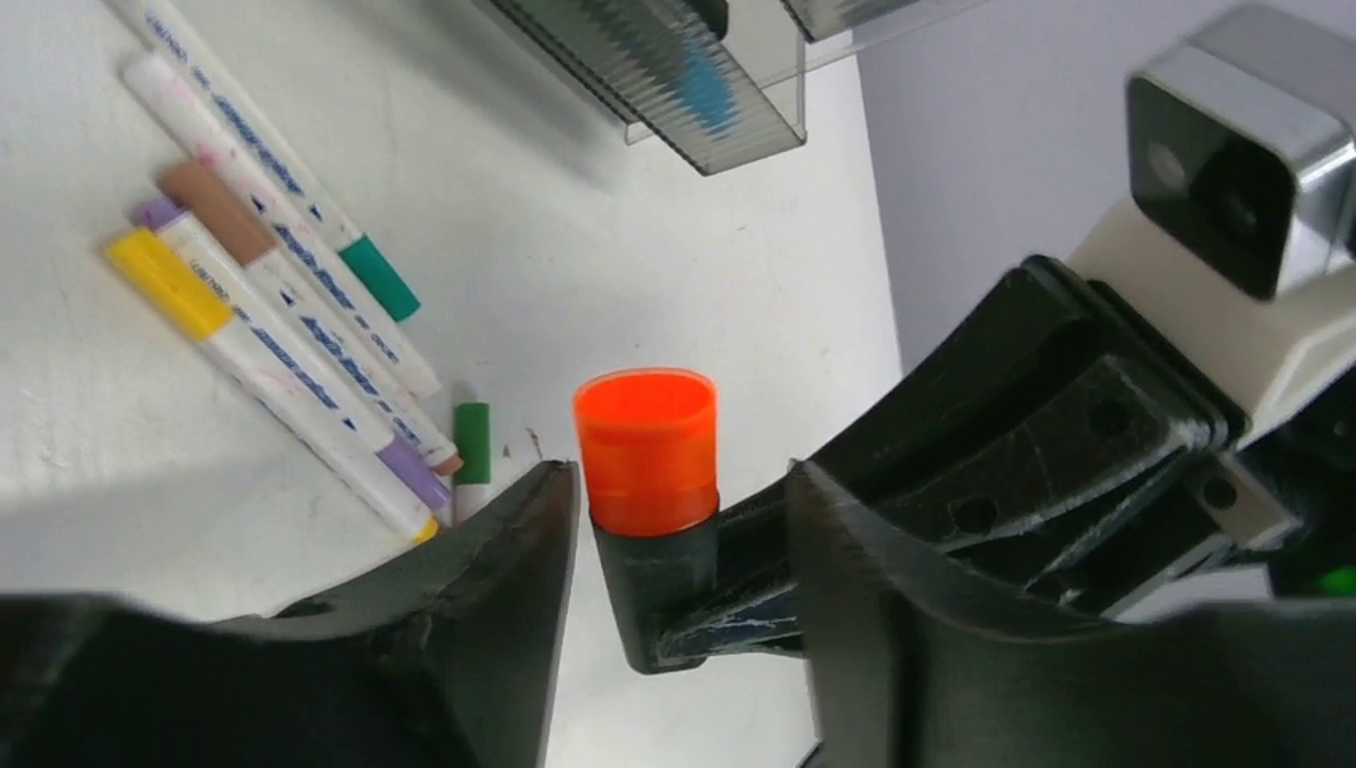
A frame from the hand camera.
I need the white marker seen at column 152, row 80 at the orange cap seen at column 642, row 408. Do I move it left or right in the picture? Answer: right
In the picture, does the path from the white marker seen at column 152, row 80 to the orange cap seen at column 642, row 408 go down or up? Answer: down
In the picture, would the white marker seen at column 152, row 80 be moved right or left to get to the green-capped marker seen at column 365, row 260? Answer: right
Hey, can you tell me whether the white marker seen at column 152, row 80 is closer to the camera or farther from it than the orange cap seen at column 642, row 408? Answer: farther
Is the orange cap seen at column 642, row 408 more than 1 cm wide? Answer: yes
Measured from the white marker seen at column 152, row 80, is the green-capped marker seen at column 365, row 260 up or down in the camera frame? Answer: down
